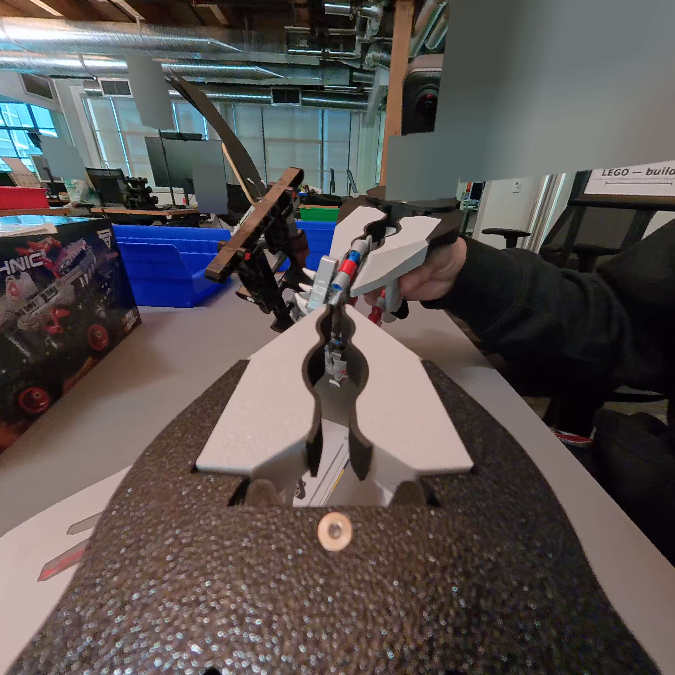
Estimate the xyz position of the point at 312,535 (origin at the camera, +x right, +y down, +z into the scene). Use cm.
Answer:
(-0.4, 3.5, 4.9)

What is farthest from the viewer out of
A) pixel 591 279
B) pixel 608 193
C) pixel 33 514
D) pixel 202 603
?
pixel 608 193

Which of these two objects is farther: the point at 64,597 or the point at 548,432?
the point at 548,432

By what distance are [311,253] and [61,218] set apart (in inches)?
17.31

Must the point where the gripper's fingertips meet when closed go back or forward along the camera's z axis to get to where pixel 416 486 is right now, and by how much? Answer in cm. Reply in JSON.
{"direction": "back", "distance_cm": 9.3}

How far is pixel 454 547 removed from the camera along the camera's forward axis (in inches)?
1.90

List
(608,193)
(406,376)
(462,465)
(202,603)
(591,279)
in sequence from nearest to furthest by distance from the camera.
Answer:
(202,603), (462,465), (406,376), (591,279), (608,193)

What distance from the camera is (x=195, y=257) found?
612 millimetres

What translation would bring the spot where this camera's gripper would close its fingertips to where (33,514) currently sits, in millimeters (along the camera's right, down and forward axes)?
(-180, 119, 15)

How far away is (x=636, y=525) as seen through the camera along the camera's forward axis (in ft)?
0.627

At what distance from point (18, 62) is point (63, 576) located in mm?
8072

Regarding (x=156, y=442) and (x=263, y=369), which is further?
(x=263, y=369)

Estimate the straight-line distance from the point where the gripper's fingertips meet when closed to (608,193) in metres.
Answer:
0.740

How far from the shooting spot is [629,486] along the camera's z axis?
21.1 cm

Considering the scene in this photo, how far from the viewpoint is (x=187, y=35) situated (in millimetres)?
4093

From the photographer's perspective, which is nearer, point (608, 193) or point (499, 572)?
point (499, 572)

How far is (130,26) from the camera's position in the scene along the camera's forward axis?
13.433 feet

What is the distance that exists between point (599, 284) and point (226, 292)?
553 mm

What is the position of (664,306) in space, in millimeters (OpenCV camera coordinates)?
(309, -29, 268)

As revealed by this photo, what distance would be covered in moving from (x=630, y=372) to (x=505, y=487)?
0.365 metres

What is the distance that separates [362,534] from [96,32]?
274.73 inches

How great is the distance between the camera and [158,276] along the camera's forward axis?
0.439 metres

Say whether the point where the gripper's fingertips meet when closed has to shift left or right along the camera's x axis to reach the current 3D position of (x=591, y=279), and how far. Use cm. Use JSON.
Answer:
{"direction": "right", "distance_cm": 27.8}

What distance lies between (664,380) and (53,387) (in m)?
0.587

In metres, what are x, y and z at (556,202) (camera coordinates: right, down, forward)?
(2.386, -1.474, 3.088)

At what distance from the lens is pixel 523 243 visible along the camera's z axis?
3.418 meters

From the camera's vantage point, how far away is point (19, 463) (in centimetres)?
19.8
